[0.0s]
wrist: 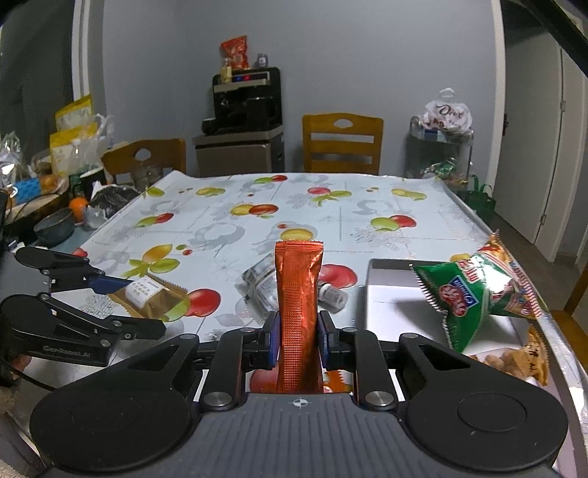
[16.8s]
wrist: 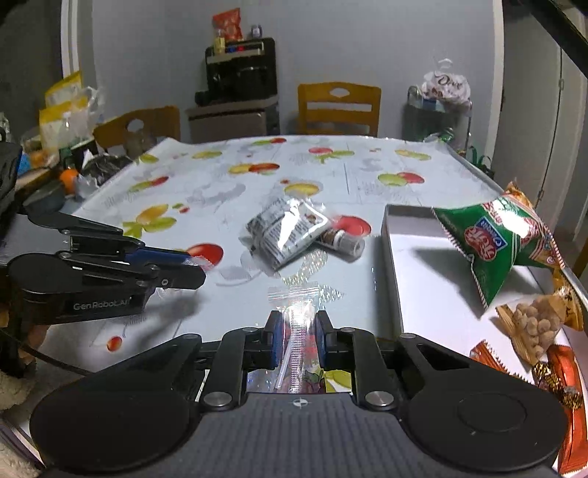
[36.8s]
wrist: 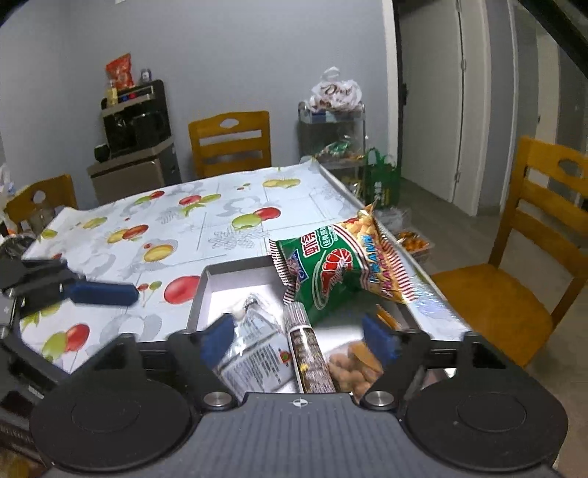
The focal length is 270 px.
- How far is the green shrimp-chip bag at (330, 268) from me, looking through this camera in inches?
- About 9.0 in.
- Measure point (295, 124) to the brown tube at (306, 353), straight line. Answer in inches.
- About 59.7 in.
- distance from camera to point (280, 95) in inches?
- About 53.9 in.
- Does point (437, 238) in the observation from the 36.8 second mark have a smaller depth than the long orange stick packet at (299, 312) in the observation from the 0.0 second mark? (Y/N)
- N.
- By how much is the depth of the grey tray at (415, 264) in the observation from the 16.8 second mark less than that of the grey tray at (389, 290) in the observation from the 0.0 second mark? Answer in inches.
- 2.4 in.
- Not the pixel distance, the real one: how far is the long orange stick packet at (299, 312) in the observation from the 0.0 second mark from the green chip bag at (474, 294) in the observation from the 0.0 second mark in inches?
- About 7.2 in.
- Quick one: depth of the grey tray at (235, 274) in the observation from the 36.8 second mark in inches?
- About 12.4 in.
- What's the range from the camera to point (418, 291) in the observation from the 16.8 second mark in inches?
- About 9.2 in.
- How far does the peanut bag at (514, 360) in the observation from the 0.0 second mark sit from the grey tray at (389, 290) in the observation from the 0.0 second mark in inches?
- About 7.1 in.
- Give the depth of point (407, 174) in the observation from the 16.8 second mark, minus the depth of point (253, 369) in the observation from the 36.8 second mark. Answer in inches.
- 11.3 in.
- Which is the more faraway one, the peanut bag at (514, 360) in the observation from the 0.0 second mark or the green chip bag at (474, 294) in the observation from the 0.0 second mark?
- The green chip bag.
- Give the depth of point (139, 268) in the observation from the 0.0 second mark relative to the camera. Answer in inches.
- About 15.6 in.
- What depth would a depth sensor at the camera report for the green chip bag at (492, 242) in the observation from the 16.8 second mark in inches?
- About 7.9 in.
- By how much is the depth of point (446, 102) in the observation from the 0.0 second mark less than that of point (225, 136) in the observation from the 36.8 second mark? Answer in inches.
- 10.4 in.
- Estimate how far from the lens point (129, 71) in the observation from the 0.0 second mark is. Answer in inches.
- About 39.7 in.
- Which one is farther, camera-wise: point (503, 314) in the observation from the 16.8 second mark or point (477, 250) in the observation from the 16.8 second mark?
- Point (477, 250) in the observation from the 16.8 second mark.
